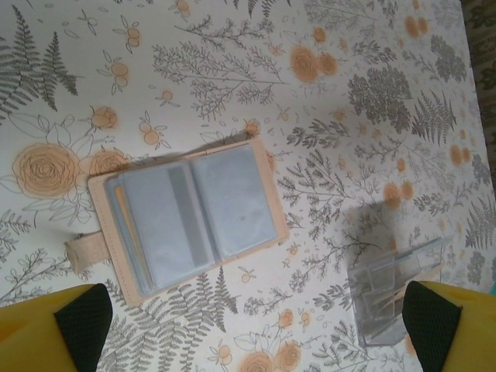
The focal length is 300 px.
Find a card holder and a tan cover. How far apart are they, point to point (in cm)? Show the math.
Card holder: at (178, 218), depth ≈ 25.4 cm
Tan cover: at (133, 297), depth ≈ 23.5 cm
Offset across the image ≈ 6.8 cm
Depth offset = 25.4 - 23.5 = 1.9 cm
Distance = √(offset across the image² + depth offset²) = √(6.8² + 1.9²) = 7.1 cm
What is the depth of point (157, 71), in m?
0.267
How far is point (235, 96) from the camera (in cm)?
30.8
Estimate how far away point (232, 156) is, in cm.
27.7
